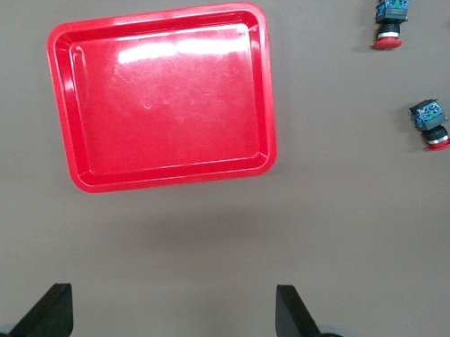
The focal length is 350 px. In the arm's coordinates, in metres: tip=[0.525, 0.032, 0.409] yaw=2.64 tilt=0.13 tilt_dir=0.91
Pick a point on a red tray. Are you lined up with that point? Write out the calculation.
Red tray: pixel (165, 100)
Spot straight below the gripper: (195, 146)
Gap right in the picture ≈ -0.047 m
Gap up in the picture ≈ 0.077 m
Picture right, in the arm's axes = (cos(yaw), sin(yaw)) = (cos(2.64), sin(2.64)) = (-0.877, 0.481)
Picture up, in the arm's axes = (-sin(yaw), cos(yaw)) = (-0.481, -0.877)
Move = gap right * picture right + gap up * picture up = -0.047 * (-0.877, 0.481) + 0.077 * (-0.481, -0.877) = (0.004, -0.090) m
Target = tip + move = (0.525, 0.032) + (0.004, -0.090) = (0.529, -0.058) m
Distance to move = sqrt(0.004^2 + (-0.090)^2) = 0.090 m
Lined up (within 0.02 m)? 0.090 >= 0.02, so no
